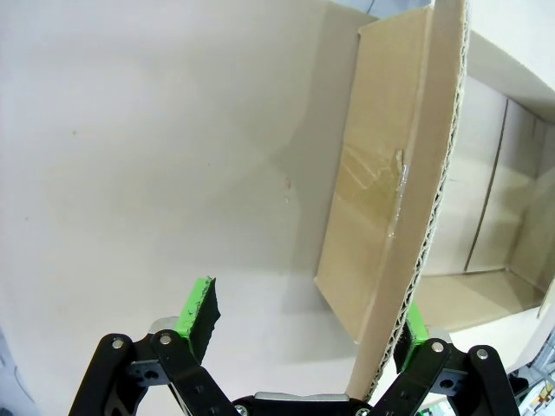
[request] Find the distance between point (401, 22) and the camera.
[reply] 18.0 cm
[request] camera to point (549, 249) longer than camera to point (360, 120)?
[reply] yes
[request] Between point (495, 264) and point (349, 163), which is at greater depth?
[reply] point (495, 264)
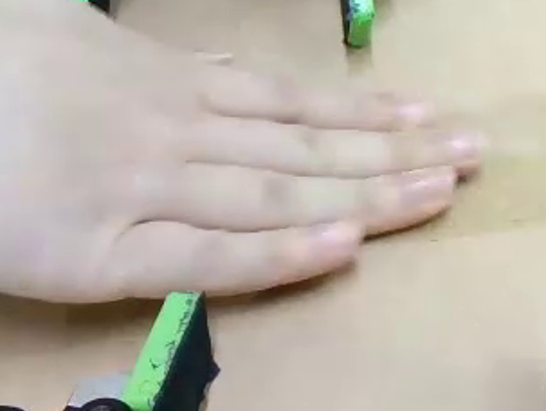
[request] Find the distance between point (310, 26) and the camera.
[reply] 22.4 cm
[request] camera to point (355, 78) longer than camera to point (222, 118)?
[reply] yes
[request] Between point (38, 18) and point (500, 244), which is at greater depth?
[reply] point (500, 244)
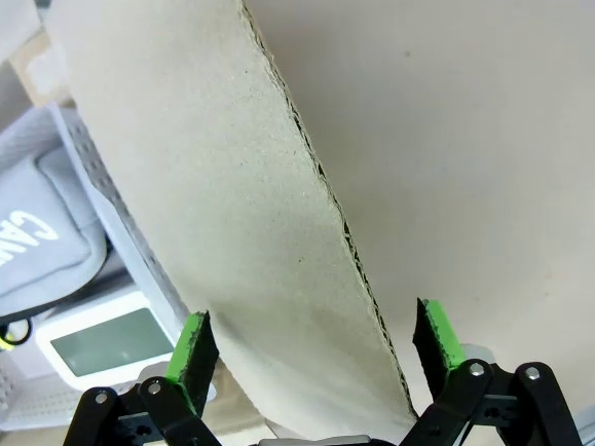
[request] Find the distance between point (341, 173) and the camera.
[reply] 26.0 cm
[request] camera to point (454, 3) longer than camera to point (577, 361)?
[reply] no
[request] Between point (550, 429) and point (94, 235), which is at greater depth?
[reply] point (94, 235)
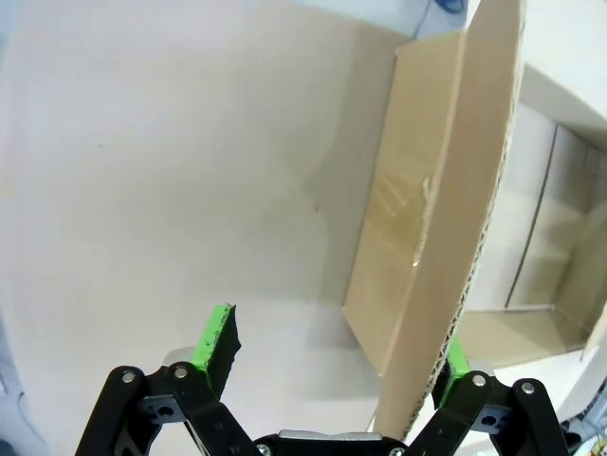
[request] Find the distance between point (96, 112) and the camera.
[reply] 22.6 cm
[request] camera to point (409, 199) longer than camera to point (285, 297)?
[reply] no
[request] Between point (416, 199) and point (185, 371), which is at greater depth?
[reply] point (416, 199)
